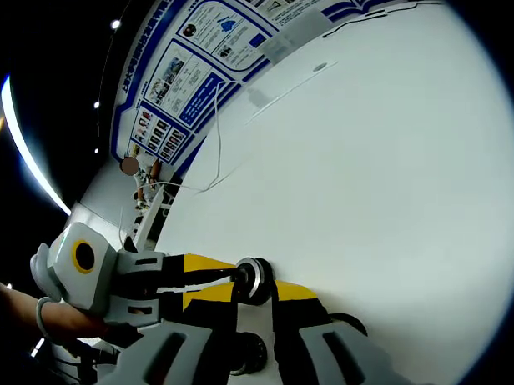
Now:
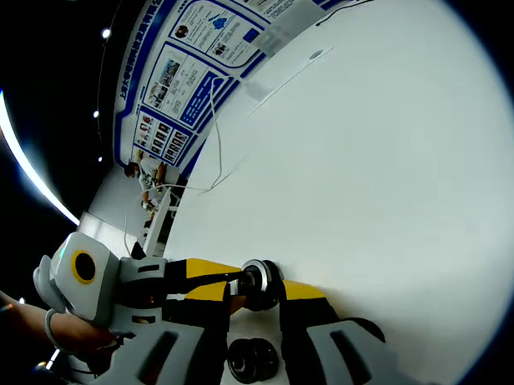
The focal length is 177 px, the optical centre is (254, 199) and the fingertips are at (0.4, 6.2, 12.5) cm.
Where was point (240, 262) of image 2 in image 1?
[235, 259]
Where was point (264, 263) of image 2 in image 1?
[258, 261]
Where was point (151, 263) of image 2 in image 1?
[149, 257]
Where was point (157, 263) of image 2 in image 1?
[155, 257]
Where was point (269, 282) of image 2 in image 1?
[261, 280]
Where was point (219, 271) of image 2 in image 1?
[215, 266]
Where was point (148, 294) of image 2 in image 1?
[145, 286]
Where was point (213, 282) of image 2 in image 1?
[212, 278]
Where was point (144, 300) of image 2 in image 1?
[141, 291]
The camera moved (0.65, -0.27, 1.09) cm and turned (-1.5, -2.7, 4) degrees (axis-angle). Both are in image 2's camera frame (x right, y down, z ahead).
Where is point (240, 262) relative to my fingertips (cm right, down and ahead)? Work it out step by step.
Same point in image 1: (235, 259)
Lens distortion: small
Without the rotation = (235, 259) rotated by (1.5, 2.7, -4) degrees = (248, 255)
Parallax in x = 248 - 240 = 8 px, too small to triangulate
Depth by eye ~ 18.6 cm
Right of the camera ~ -1.5 cm
Down from the camera ~ 6.9 cm
Offset = (right, down, depth) - fingertips = (-1.5, 6.9, 18.6) - (0.4, 6.2, 12.5) = (-1.9, 0.7, 6.1) cm
If I closed now, would that point be between the fingertips? no
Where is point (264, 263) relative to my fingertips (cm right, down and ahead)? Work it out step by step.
Same point in image 1: (258, 261)
Lens distortion: small
Without the rotation = (258, 261) rotated by (1.5, 2.7, -4) degrees = (270, 255)
Parallax in y = 255 - 263 = -8 px, too small to triangulate
Depth by eye ~ 13.1 cm
Right of the camera ~ 0.8 cm
Down from the camera ~ 5.0 cm
Offset = (right, down, depth) - fingertips = (0.8, 5.0, 13.1) - (0.4, 6.2, 12.5) = (0.4, -1.2, 0.6) cm
If I closed now, would that point be between the fingertips? maybe
